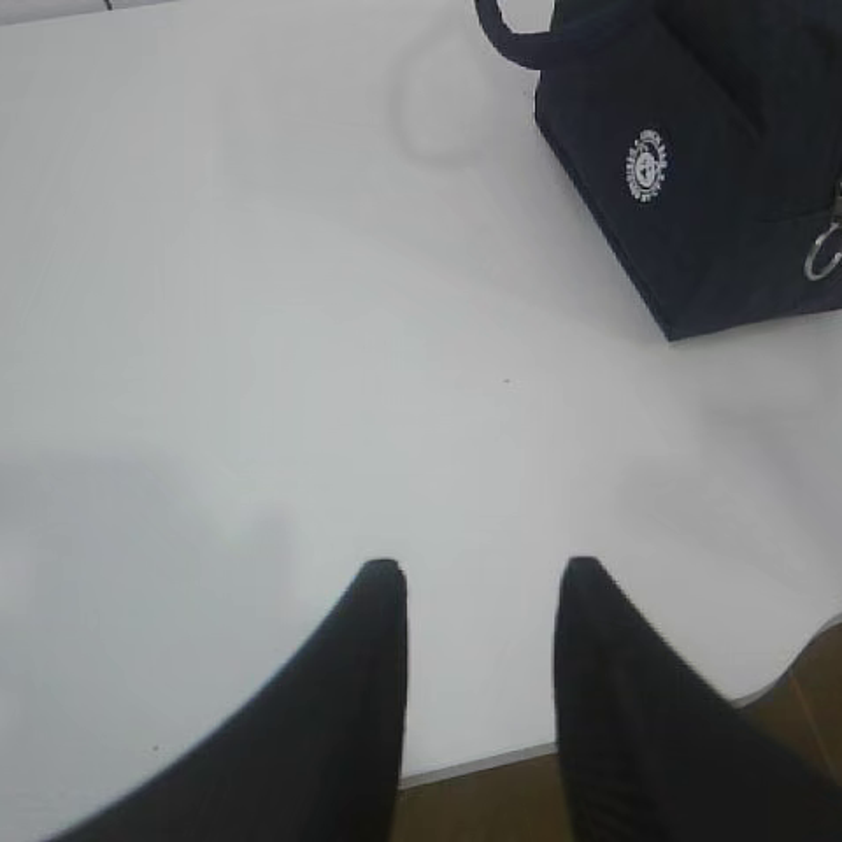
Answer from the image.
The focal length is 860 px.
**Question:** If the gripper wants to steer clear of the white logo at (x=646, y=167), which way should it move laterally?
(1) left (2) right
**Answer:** 1

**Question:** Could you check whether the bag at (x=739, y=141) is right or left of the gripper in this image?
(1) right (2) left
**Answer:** 1

